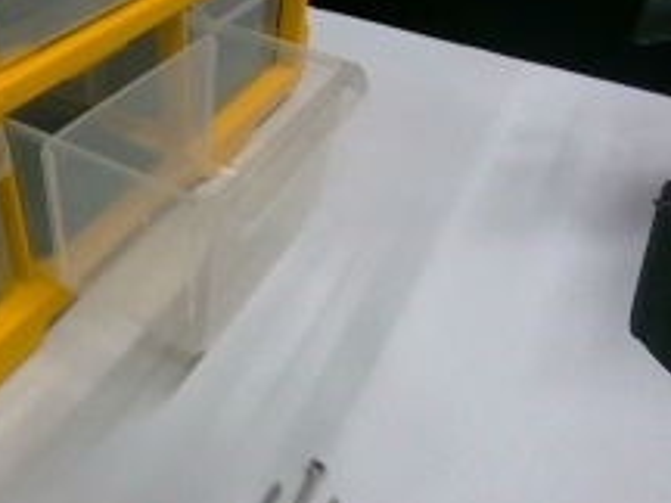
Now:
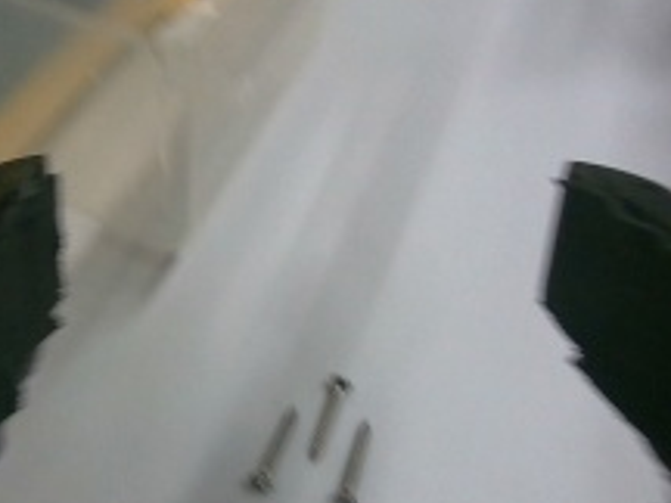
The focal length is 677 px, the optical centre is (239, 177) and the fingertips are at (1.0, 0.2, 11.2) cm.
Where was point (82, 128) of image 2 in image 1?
[134, 256]
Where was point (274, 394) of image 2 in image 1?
[265, 471]
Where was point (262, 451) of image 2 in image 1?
out of view
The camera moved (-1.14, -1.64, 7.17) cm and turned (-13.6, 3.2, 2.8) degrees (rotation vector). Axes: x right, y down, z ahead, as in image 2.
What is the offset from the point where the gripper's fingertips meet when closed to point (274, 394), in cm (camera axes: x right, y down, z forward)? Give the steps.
Match in image 1: (265, 471)
Lens distortion: small
Without the rotation = (265, 471) rotated by (13.6, -3.2, -2.8) degrees = (236, 294)
Disparity in y = 294 - 394 = -100 px
Pixels from centre = 294 - 177 = 117 px
Depth = (focal length * move down - pixels from centre * move ahead) / disparity = (677 * (-1.64) - 117 * 7.17) / (-100) = (-1110.28 - 838.89) / (-100) = -1949.17 / (-100) = 19.5 cm
Right of the camera = (x - centre x) * depth / focal length = (274 - 239) * 19.5 / 677 = 1.0 cm
Down from the camera = (y - centre y) * depth / focal length = (394 - 177) * 19.5 / 677 = 6.3 cm
From the fingertips = (right, down, depth) - fingertips = (1.0, 6.3, 19.5) - (1.0, 0.2, 11.2) = (0.0, 6.1, 8.3) cm
Between the fingers? no
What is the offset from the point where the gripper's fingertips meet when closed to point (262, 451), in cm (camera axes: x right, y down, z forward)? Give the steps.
Match in image 1: out of view, so can't triangulate
Depth ~ 18.9 cm
Right of the camera = (x - centre x) * depth / focal length = (262 - 239) * 18.9 / 677 = 0.6 cm
Down from the camera = (y - centre y) * depth / focal length = (451 - 177) * 18.9 / 677 = 7.6 cm
From the fingertips = (right, down, depth) - fingertips = (0.6, 7.6, 18.9) - (1.0, 0.2, 11.2) = (-0.4, 7.4, 7.7) cm
Between the fingers? no
